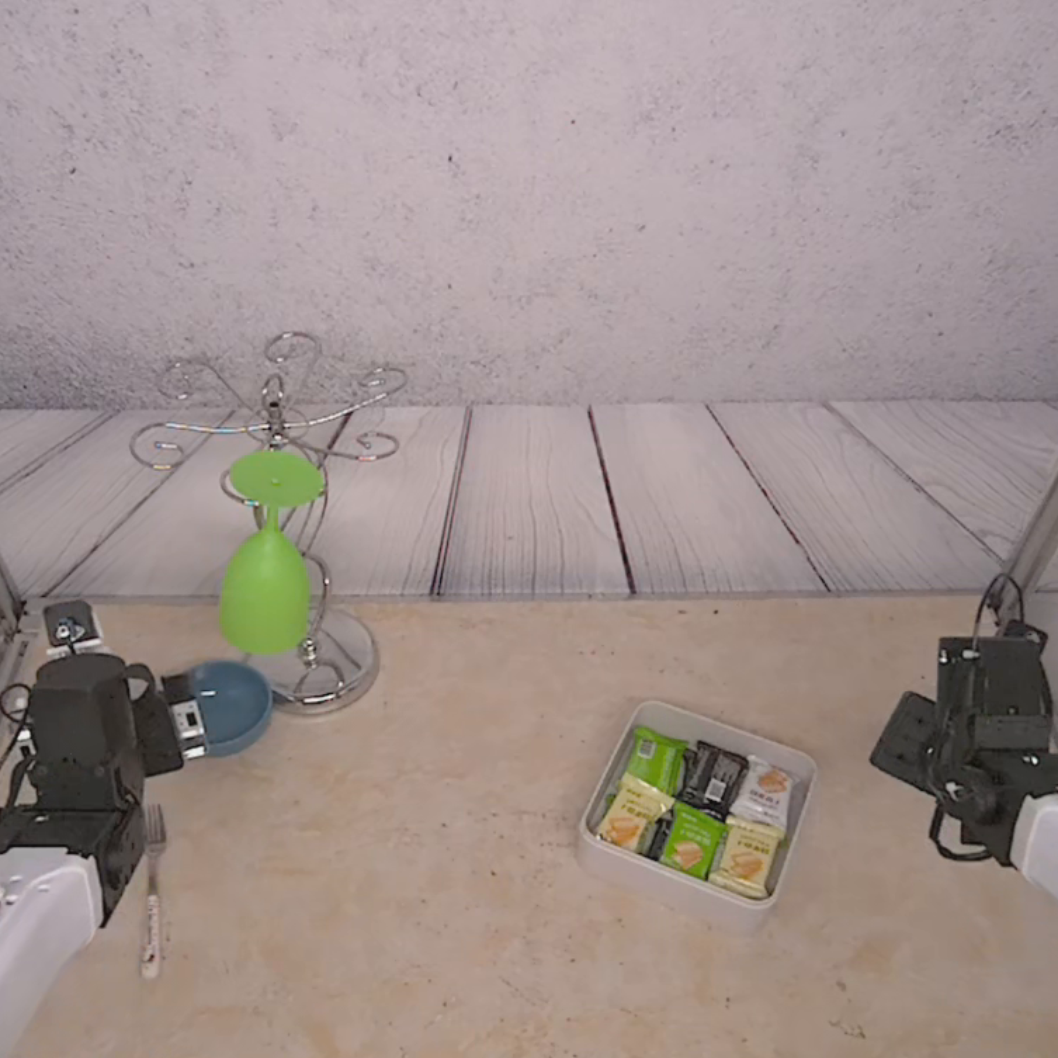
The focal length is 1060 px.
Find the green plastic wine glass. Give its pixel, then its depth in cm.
(263, 600), 91.6 cm
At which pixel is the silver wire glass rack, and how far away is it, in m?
(328, 672), 1.195 m
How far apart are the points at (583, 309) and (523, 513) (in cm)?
25.0
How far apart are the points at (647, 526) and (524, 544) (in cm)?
13.9
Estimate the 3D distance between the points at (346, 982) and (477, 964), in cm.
11.7
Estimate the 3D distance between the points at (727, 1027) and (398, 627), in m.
0.558
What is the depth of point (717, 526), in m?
1.199
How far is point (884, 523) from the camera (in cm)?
120.3
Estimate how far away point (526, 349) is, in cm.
104.2
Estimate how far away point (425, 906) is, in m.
0.983
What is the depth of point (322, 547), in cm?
121.9
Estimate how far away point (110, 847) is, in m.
0.648
